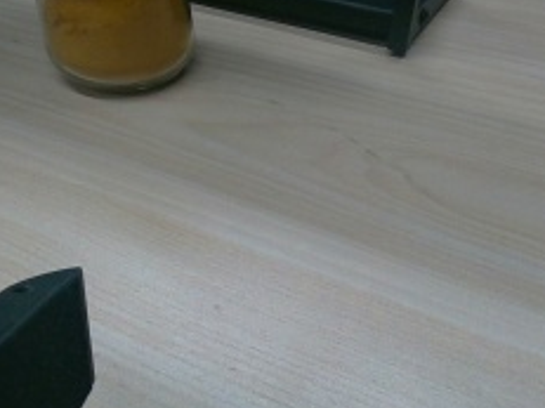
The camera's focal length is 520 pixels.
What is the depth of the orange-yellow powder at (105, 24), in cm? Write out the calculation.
Physical size ≈ 6.8 cm
Edges: (46, 24), (189, 24)
Size in the image = 189 − 46 = 143 px
Depth = focal length × physical size / size in the image = 520 × 6.8 / 143 = 24.7 cm
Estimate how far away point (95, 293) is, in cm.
17.5
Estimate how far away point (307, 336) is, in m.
0.17
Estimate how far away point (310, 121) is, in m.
0.25
